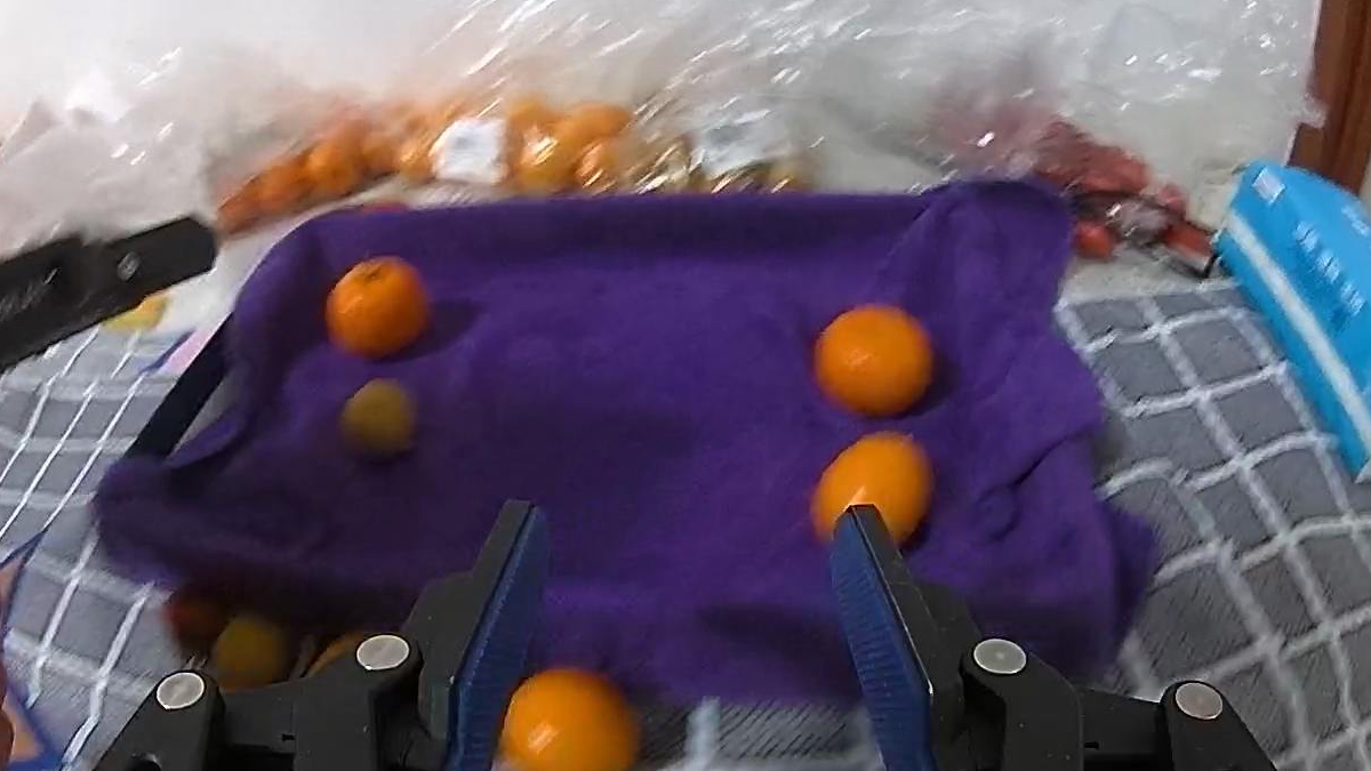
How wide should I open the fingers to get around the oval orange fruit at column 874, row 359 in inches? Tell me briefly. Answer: roughly 1.6 in
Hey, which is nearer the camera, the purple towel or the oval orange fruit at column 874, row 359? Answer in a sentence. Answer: It's the oval orange fruit.
